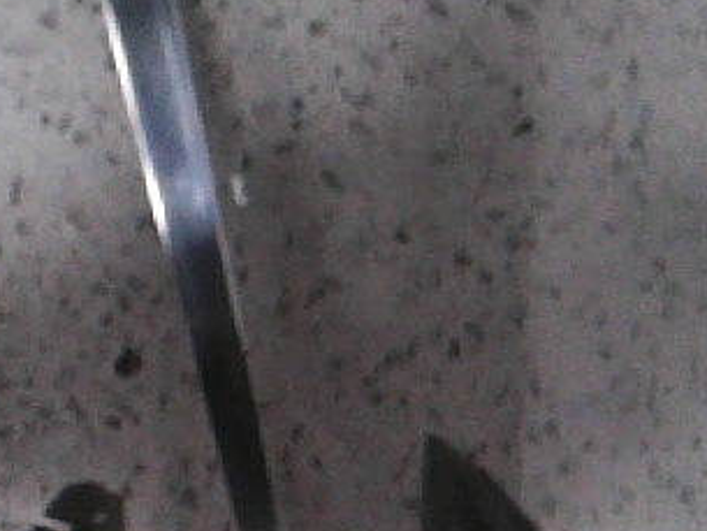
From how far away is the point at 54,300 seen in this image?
132 mm

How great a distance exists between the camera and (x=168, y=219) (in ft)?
0.44

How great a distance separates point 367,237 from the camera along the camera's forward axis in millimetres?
141

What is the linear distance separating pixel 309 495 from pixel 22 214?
51 millimetres

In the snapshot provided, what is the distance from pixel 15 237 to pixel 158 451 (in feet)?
0.10

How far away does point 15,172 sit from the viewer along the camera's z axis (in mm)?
128

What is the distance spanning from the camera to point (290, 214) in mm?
137

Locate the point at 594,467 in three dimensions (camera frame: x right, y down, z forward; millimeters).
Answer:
(32, 27, 157)

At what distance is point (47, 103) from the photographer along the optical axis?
127 mm

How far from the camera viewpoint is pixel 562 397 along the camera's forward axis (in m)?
0.15

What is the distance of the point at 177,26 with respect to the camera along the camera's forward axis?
0.13 meters

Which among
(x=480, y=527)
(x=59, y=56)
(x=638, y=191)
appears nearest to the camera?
(x=480, y=527)

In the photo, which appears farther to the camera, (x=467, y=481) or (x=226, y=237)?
(x=226, y=237)

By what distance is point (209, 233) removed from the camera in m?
0.14

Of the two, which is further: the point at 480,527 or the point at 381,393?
the point at 381,393

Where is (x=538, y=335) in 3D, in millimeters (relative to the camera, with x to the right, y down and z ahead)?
(24, 9, 150)

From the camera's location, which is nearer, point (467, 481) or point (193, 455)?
point (467, 481)

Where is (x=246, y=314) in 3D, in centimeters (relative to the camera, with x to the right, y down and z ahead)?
(-1.3, 0.6, 13.8)

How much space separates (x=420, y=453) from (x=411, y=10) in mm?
56

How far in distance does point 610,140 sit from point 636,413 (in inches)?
1.46

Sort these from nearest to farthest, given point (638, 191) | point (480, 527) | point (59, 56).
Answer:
point (480, 527)
point (59, 56)
point (638, 191)

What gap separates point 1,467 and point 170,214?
1.45 inches

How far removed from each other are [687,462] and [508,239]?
0.136ft
